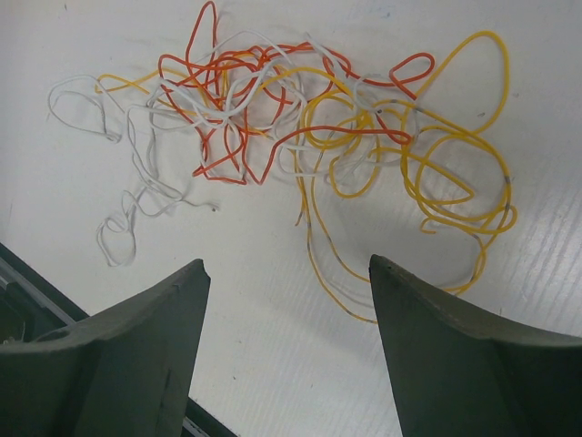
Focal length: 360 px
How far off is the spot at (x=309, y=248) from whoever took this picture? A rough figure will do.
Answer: 0.23 m
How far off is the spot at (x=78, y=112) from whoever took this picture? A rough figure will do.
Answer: 0.33 m
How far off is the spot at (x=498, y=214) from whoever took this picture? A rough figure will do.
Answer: 0.18 m
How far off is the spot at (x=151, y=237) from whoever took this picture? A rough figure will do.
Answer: 0.30 m
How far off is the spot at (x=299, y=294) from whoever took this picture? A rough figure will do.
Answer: 0.23 m
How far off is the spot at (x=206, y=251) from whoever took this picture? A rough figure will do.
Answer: 0.27 m
